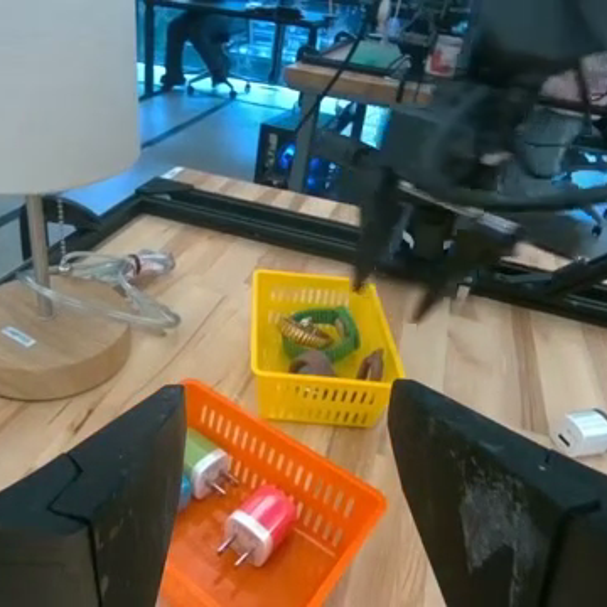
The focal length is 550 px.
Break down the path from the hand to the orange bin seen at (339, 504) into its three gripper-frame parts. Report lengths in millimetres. Right 46mm, then down 164mm, then forward 168mm.
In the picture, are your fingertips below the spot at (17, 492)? No.
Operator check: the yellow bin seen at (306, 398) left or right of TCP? Right.
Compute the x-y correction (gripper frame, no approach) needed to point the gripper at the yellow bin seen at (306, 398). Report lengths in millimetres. Right 35mm, then down 148mm.
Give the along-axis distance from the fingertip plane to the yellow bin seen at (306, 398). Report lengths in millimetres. 266mm.
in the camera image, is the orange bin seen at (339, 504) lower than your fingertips Yes.
